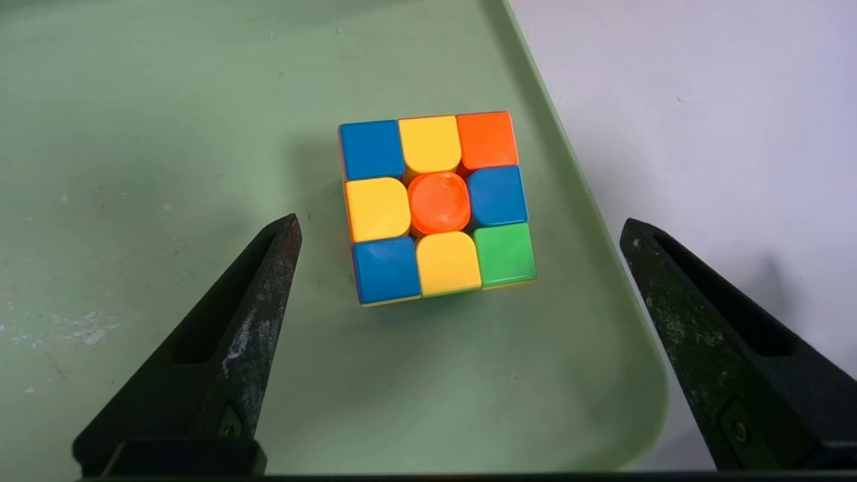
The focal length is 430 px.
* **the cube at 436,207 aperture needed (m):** 0.056
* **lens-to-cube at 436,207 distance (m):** 0.132
